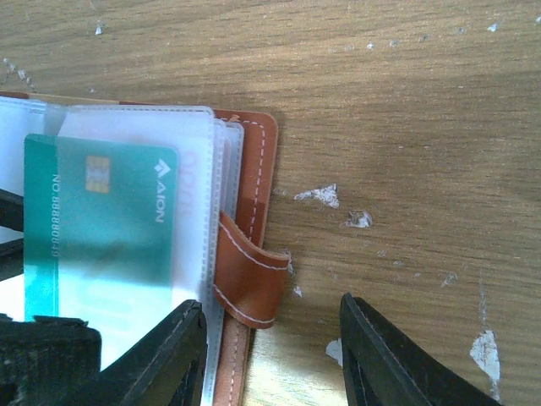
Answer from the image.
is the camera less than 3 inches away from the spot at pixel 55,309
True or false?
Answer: false
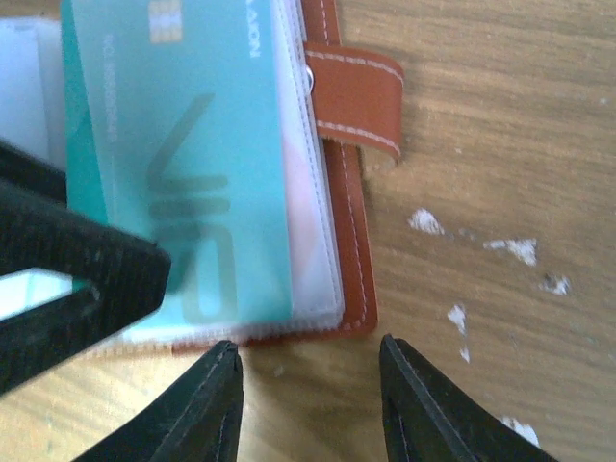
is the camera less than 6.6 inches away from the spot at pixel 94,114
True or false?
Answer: true
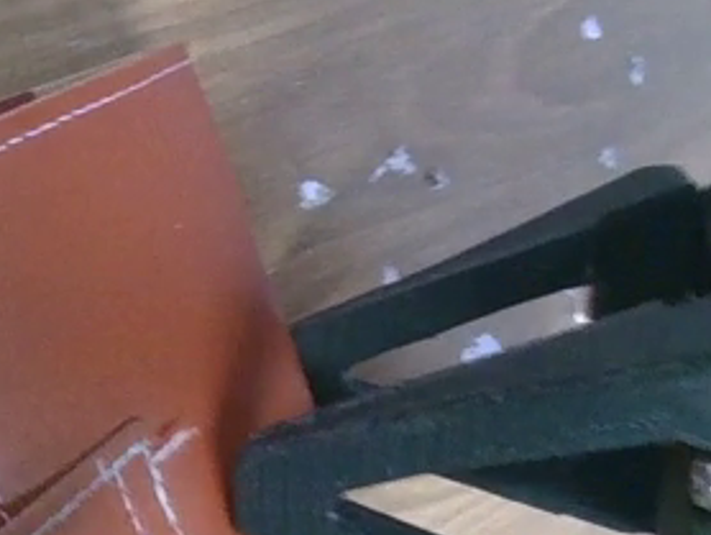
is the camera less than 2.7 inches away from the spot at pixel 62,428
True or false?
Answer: false
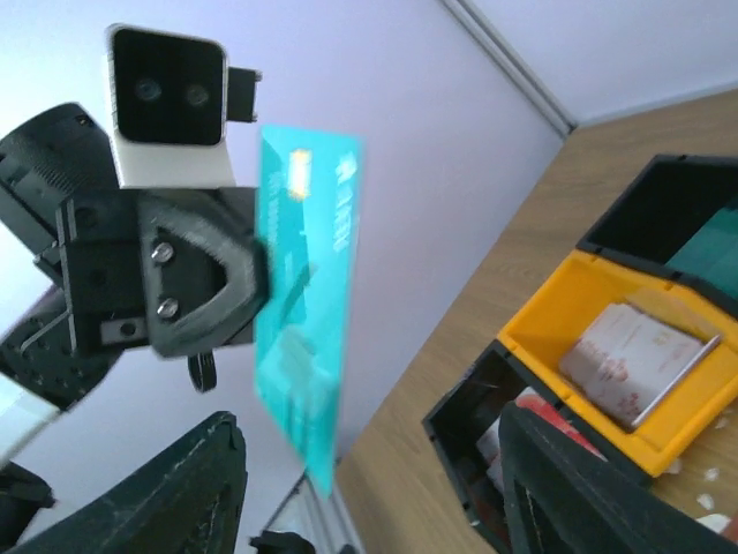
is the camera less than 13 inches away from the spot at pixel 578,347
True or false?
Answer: false
